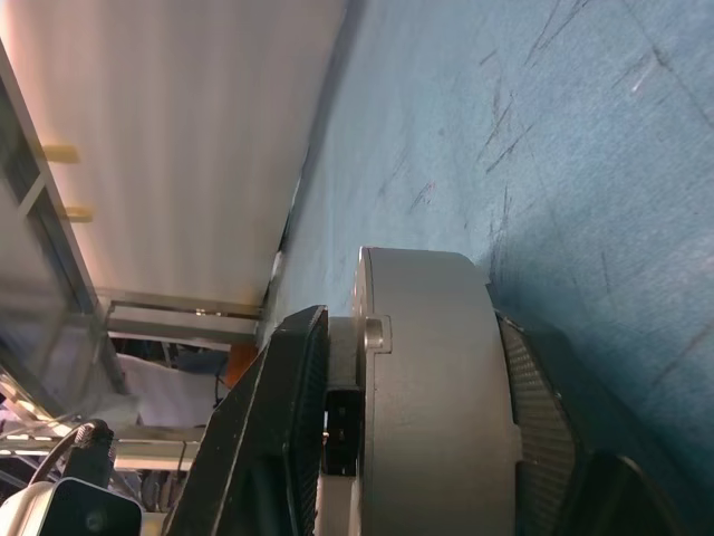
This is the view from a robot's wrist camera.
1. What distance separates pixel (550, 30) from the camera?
~129 mm
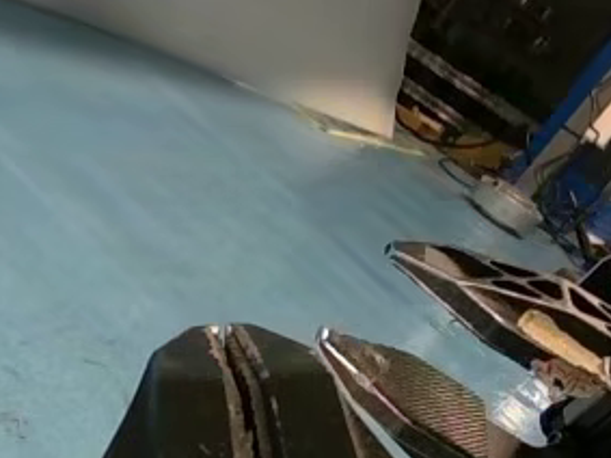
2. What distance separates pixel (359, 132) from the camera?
~1096 mm
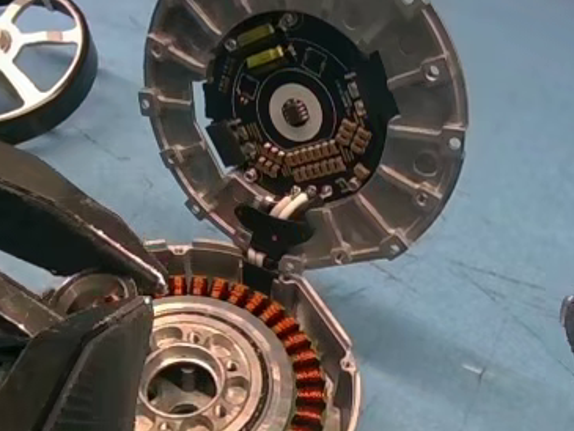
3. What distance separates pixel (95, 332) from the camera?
~82 mm
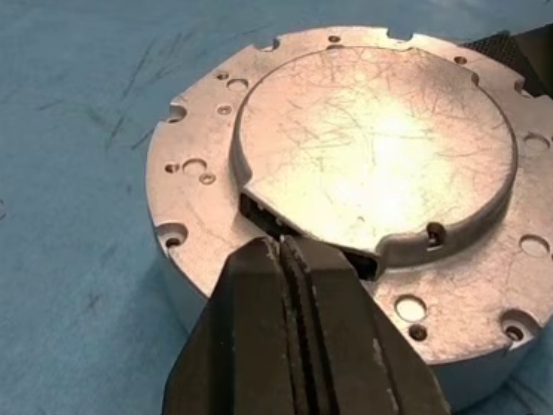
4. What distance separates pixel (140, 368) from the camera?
~130 mm
